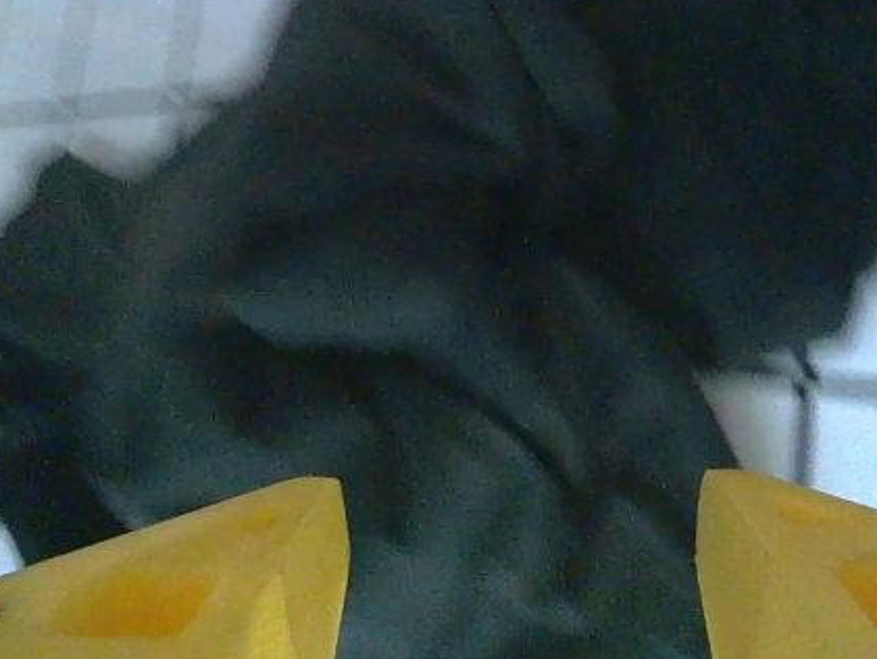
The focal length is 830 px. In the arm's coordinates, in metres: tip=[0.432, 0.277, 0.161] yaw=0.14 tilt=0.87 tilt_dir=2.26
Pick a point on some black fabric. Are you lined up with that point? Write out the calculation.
Black fabric: pixel (548, 167)
Going straight down, the gripper lands at: (819, 454)
Offset right in the image ≈ -0.056 m
Offset up in the image ≈ 0.079 m
Image right, in the arm's axes = (cos(yaw), sin(yaw)) = (cos(0.14), sin(0.14)) = (0.990, 0.140)
Image up, in the arm's axes = (-sin(yaw), cos(yaw)) = (-0.140, 0.990)
Move = offset right * image right + offset up * image up = -0.056 * (0.990, 0.140) + 0.079 * (-0.140, 0.990) = (-0.067, 0.070) m
New position = tip + move = (0.432, 0.277) + (-0.067, 0.070) = (0.365, 0.347) m
Length of the move = sqrt((-0.067)^2 + 0.070^2) = 0.097 m
Lined up (within 0.02 m)? 0.097 >= 0.02, so no
